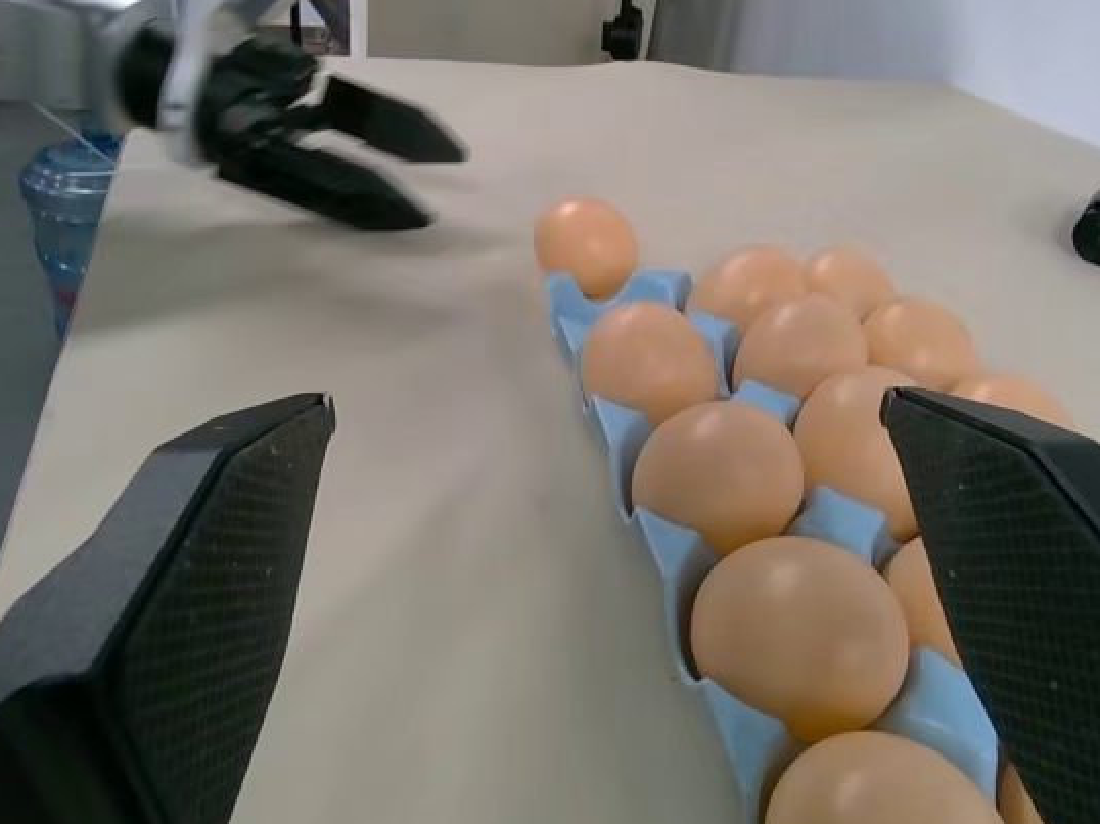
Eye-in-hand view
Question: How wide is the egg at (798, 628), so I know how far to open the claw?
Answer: I'd say 4.3 centimeters.

